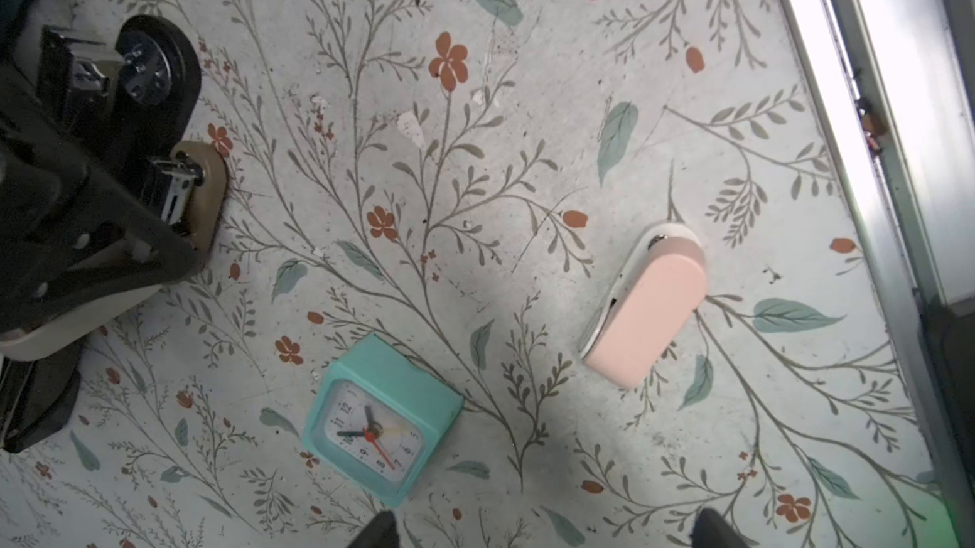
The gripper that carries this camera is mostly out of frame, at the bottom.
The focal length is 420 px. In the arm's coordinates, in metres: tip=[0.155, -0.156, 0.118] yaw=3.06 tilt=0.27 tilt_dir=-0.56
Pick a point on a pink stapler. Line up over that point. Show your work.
Pink stapler: at (658, 290)
Going straight down, the gripper lands at: (587, 357)
Offset right in the picture ~ 0.025 m
Offset up in the picture ~ 0.031 m
Picture right, in the arm's axes = (cos(yaw), sin(yaw)) = (cos(3.06), sin(3.06)) = (-0.997, 0.082)
Picture up, in the arm's axes = (-sin(yaw), cos(yaw)) = (-0.082, -0.997)
Move = offset right * picture right + offset up * picture up = 0.025 * (-0.997, 0.082) + 0.031 * (-0.082, -0.997) = (-0.027, -0.029) m
Target = tip + move = (0.155, -0.156) + (-0.027, -0.029) = (0.128, -0.185) m
Distance to move = sqrt((-0.027)**2 + (-0.029)**2) = 0.040 m
Lined up to begin with (within 0.02 m)? 0.040 >= 0.02, so no
